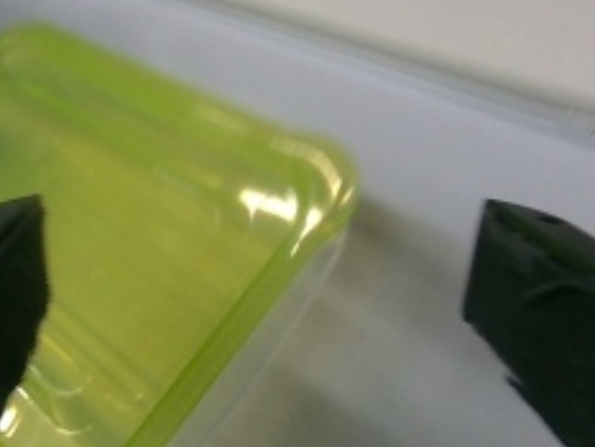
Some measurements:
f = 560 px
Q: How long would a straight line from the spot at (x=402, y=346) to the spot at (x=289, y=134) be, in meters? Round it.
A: 0.08 meters
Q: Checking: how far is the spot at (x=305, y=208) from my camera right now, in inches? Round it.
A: 7 inches
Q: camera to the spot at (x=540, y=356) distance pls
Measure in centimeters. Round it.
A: 9 centimeters
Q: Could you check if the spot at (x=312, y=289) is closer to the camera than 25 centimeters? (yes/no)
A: Yes
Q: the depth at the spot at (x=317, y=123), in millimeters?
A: 207 millimeters
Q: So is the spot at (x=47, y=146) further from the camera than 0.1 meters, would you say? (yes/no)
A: Yes
